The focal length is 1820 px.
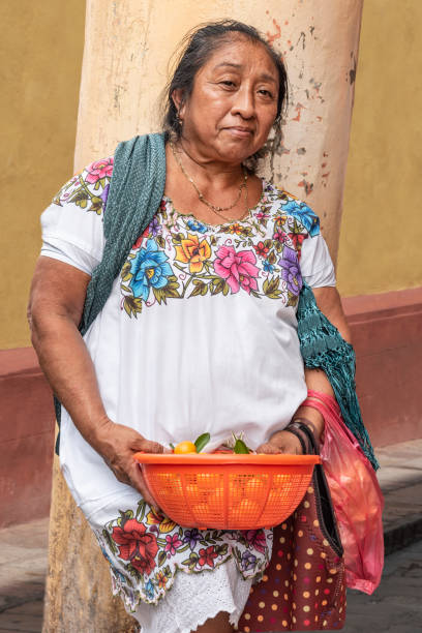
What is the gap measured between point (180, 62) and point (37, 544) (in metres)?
4.49

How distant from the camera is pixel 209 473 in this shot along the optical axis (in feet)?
13.1

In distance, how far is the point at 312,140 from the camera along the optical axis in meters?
5.64

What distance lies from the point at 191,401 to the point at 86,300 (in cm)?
37

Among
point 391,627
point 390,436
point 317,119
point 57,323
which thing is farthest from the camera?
point 390,436

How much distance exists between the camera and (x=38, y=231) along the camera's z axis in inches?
371

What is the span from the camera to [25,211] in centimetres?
930

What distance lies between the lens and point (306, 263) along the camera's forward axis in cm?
468

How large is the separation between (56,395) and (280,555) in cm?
72

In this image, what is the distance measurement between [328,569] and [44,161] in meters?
5.28

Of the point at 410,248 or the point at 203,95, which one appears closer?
the point at 203,95

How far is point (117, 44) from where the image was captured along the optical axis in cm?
580

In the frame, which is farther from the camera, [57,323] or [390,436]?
[390,436]

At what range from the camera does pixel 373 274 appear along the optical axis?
44.8 ft

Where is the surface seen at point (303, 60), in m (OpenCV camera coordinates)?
(0.28, -0.78, 5.55)

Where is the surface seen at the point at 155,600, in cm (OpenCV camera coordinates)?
(-13, 67, 431)

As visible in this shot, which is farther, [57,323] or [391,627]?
[391,627]

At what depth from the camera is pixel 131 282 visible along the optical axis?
4356mm

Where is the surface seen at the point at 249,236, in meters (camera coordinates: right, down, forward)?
(0.10, -0.20, 4.49)

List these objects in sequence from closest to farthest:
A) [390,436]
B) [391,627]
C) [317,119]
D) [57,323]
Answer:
[57,323] < [317,119] < [391,627] < [390,436]

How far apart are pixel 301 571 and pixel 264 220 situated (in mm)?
878

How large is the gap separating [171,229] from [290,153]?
4.19 ft

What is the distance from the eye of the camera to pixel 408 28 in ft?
44.6
